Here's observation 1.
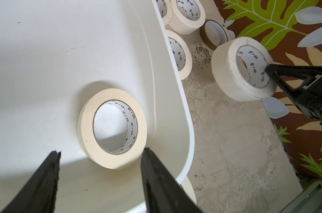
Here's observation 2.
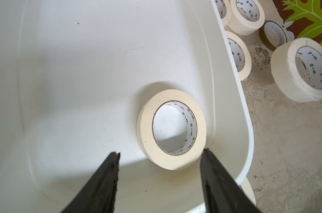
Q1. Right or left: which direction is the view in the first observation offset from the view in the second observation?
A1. Right.

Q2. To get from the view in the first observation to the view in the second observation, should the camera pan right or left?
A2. Left.

